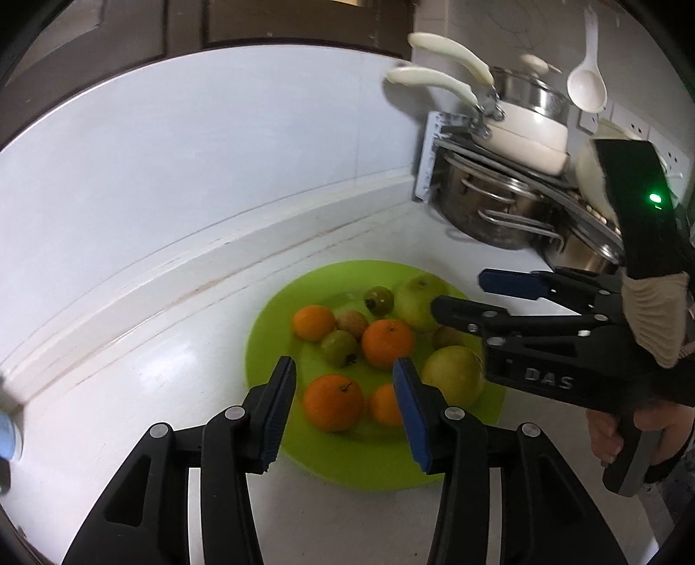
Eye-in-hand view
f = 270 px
true distance the green plate at x=370, y=456 to the orange at x=334, y=401: 2 in.
